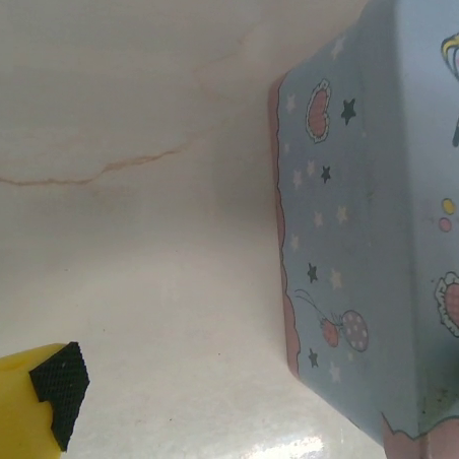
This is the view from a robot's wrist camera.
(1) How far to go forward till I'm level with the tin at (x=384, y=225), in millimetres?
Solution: Around 13 mm to go.
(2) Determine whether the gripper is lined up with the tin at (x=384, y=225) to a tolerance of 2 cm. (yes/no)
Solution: no
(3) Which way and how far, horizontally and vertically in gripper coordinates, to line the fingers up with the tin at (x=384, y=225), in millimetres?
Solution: Move the gripper 24 mm right and 29 mm up.
